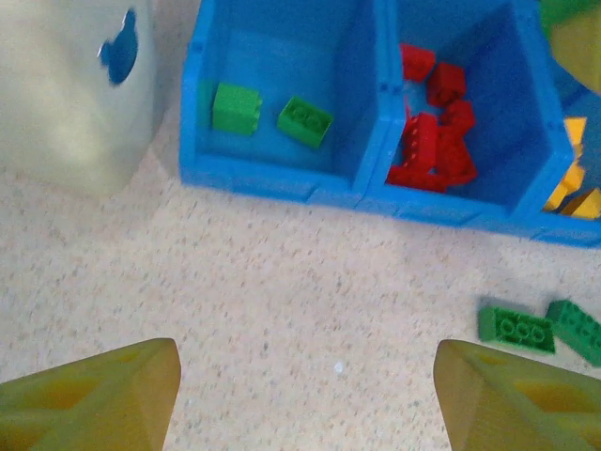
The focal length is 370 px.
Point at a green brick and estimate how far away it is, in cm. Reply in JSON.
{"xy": [501, 326], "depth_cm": 32.8}
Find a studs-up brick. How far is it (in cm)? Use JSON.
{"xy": [418, 60], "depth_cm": 42.2}
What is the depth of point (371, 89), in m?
0.30
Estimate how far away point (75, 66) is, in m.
0.20
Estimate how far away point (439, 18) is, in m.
0.39
